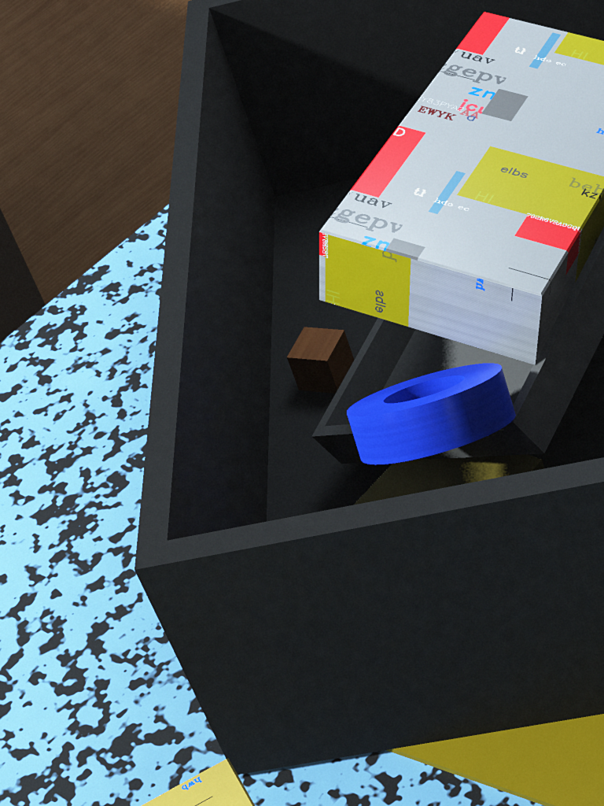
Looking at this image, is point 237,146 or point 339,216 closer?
point 339,216

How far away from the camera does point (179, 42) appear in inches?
107.21

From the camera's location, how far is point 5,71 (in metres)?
2.796

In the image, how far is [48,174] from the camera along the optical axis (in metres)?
2.567

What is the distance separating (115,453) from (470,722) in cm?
25.7

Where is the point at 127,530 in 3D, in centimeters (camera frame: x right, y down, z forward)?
(-7.8, 5.7, 88.3)

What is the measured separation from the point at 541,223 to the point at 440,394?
9.0 centimetres

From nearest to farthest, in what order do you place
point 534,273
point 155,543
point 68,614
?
point 155,543, point 534,273, point 68,614

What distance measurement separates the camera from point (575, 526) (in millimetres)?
668

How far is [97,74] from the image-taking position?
2719 millimetres

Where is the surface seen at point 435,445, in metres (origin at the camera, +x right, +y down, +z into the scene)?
(0.049, 0.016, 0.718)

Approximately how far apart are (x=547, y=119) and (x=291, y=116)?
21.0 centimetres

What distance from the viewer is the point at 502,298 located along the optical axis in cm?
74.7

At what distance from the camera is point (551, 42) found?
86.0cm

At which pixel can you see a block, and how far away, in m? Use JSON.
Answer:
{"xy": [320, 360], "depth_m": 0.891}

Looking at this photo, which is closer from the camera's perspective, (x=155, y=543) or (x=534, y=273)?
(x=155, y=543)

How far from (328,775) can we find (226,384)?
174 millimetres

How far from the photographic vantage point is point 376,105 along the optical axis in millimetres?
993
